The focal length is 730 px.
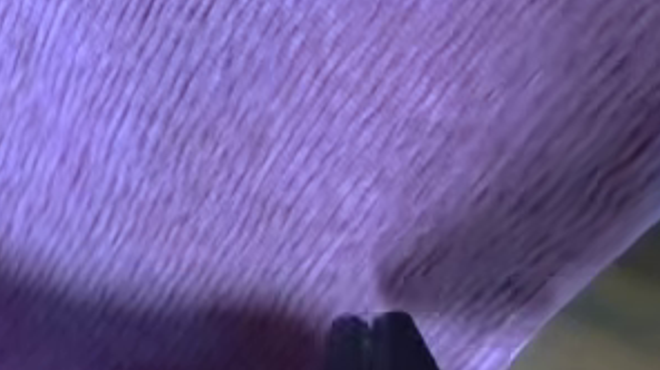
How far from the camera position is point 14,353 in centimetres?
13.8

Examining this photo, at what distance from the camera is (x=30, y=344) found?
138mm

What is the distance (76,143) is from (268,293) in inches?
1.49

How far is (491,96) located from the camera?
8.7 cm

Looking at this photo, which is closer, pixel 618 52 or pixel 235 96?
pixel 618 52

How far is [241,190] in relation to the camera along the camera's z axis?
0.353ft

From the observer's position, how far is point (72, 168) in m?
0.117

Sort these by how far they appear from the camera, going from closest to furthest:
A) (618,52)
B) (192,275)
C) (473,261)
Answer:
1. (618,52)
2. (473,261)
3. (192,275)

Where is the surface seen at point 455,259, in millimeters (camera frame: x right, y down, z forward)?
(17, 10, 100)

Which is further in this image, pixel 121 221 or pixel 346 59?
pixel 121 221

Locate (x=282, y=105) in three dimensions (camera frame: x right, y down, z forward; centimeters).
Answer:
(-0.6, -1.1, 9.8)

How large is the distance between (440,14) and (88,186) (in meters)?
0.065

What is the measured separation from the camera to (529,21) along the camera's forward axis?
0.081 metres

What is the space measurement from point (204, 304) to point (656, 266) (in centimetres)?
6.9

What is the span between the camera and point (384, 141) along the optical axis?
0.095 metres

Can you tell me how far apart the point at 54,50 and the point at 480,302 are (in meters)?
0.072

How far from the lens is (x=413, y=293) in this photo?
0.345 feet

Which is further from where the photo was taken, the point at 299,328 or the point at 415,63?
the point at 299,328

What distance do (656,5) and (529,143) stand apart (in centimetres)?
2.2

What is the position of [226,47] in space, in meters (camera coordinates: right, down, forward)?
(-0.014, -0.019, 0.097)

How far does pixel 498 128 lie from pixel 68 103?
0.065m

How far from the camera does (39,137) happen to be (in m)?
0.116

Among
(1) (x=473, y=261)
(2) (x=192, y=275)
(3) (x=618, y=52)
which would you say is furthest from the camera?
(2) (x=192, y=275)
